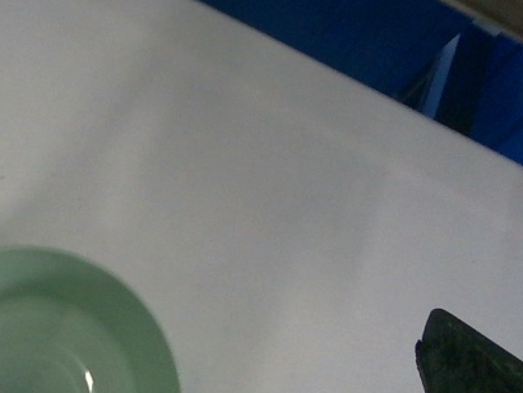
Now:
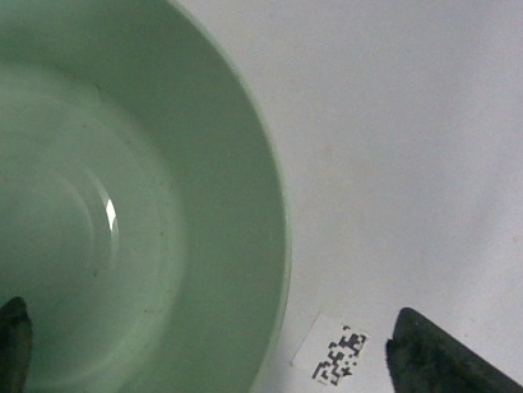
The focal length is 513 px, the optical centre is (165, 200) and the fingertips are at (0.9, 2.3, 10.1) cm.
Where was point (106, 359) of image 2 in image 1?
out of view
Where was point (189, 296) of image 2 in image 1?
out of view
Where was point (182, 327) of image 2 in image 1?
out of view
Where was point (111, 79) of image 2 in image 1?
[88, 304]
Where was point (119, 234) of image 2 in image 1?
out of view
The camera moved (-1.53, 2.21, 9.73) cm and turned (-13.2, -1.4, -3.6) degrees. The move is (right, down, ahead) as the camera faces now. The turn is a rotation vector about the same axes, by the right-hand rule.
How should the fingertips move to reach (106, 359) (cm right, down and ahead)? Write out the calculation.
Same point in image 1: out of view, so can't triangulate
Depth by eye ≈ 13.4 cm
Right of the camera = (x - centre x) * depth / focal length = (106 - 165) * 13.4 / 513 = -1.5 cm
Down from the camera = (y - centre y) * depth / focal length = (359 - 200) * 13.4 / 513 = 4.2 cm
From the fingertips = (right, down, depth) - fingertips = (-1.5, 4.2, 13.4) - (0.9, 2.3, 10.1) = (-2.4, 1.9, 3.3) cm
Between the fingers? no
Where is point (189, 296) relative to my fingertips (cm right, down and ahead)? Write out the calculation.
Same point in image 1: out of view, so can't triangulate
Depth by eye ≈ 13.1 cm
Right of the camera = (x - centre x) * depth / focal length = (189 - 165) * 13.1 / 513 = 0.6 cm
Down from the camera = (y - centre y) * depth / focal length = (296 - 200) * 13.1 / 513 = 2.5 cm
From the fingertips = (right, down, depth) - fingertips = (0.6, 2.5, 13.1) - (0.9, 2.3, 10.1) = (-0.3, 0.2, 3.0) cm
Between the fingers? no
